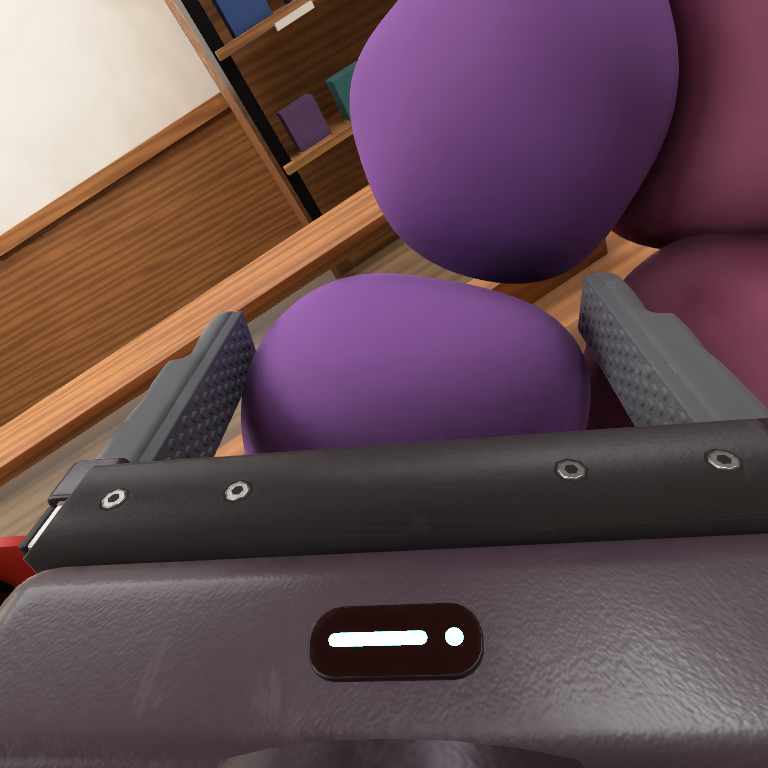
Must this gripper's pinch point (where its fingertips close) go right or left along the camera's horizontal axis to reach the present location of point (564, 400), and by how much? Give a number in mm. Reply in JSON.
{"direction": "right", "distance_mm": 41}

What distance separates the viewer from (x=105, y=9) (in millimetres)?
2695

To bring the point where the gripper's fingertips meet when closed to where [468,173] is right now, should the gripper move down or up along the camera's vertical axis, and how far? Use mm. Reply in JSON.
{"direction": "up", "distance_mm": 44}

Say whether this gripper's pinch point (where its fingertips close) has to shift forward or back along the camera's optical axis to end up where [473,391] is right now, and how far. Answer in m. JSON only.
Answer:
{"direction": "back", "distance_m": 0.043}

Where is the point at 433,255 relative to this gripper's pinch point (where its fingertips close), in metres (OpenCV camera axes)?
(0.010, -0.026, 0.017)

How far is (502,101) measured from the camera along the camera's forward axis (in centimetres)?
13.6

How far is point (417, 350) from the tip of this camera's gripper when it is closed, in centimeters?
4.3

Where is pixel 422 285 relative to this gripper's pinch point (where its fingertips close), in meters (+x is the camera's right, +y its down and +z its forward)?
(0.003, -0.008, -0.018)

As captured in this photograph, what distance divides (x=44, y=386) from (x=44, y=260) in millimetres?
975

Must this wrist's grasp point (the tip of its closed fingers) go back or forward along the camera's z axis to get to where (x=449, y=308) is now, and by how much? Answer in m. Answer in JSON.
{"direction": "back", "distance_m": 0.030}

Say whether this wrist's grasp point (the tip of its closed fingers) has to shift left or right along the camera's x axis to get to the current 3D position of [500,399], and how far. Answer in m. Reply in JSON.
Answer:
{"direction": "right", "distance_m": 0.021}

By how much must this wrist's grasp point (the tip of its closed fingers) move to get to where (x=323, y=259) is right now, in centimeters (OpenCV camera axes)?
(-14.5, -25.8, 91.7)

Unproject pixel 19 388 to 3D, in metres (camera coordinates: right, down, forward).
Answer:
(-2.672, 0.033, 3.516)

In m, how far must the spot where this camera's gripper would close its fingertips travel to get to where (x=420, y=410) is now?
0.053

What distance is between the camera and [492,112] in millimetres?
139

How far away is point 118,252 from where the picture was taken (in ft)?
10.783

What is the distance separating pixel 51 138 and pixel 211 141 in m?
0.920

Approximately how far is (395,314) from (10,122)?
3762 millimetres

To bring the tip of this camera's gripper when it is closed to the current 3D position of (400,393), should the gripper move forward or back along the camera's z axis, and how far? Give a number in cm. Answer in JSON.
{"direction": "back", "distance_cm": 4.4}

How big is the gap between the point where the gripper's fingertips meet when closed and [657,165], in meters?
0.100
